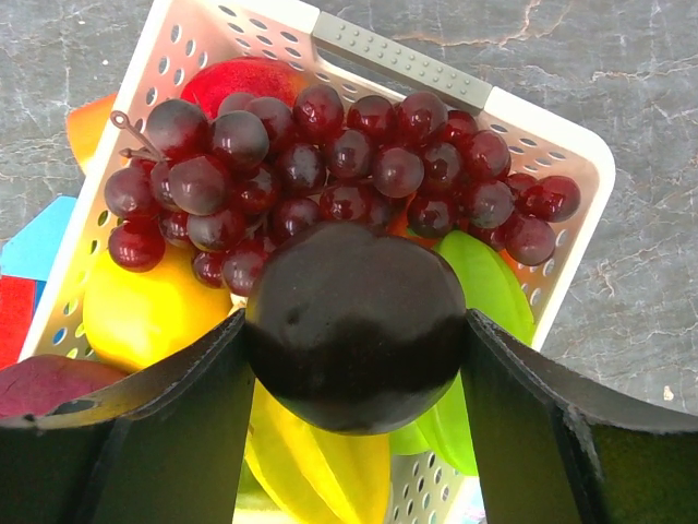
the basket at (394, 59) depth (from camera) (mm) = 196
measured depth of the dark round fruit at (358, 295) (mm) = 116
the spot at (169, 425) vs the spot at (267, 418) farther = spot at (267, 418)
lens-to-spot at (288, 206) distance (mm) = 187
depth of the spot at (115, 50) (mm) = 281
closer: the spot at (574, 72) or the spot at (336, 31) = spot at (336, 31)
